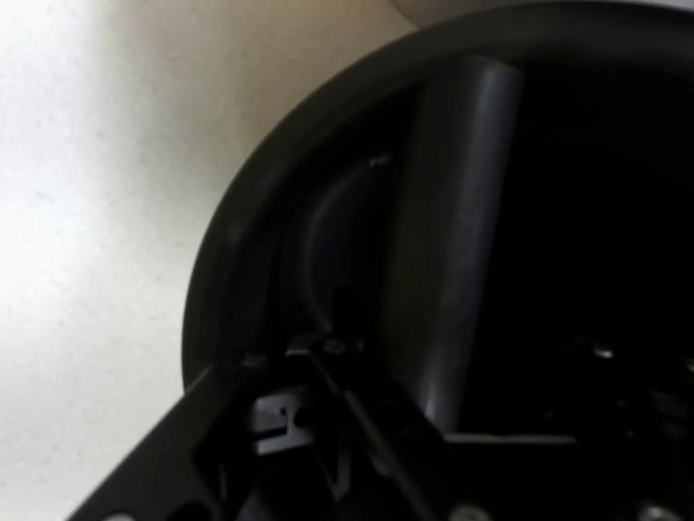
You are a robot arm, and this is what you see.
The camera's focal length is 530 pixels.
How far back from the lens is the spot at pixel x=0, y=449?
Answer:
~0.280m
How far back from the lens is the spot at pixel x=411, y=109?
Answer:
~0.121m
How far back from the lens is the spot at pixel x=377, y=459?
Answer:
~0.086m
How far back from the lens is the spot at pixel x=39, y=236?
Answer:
~0.257m
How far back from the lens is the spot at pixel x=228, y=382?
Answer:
~0.109m
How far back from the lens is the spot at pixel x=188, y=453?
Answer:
~0.088m
